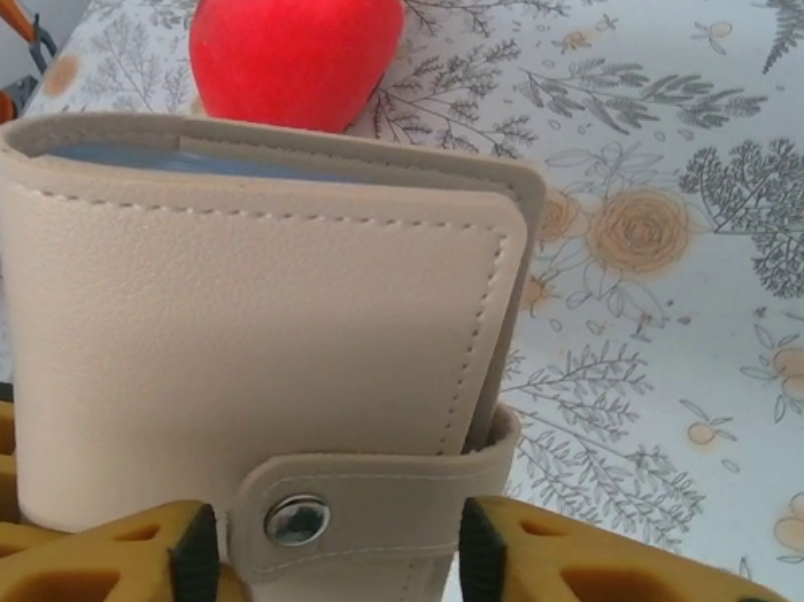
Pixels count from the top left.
<question>If the photo were rotated 90 degrees clockwise, which would be further left: the wallet or the red toy? Return JSON.</question>
<answer>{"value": "the wallet"}</answer>
<question>If an object sitting exactly at the photo's centre swapped places with the wallet, which way would the wallet move, left or right? Return JSON.</question>
<answer>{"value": "right"}</answer>
<question>If you cut the picture in two and binned the half with the wallet, which half, right or left, did you bin? Return JSON.</question>
<answer>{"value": "left"}</answer>
<question>If they were matching objects, which would take up more pixels in this wrist-camera shot, the red toy or the wallet? Return JSON.</question>
<answer>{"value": "the wallet"}</answer>
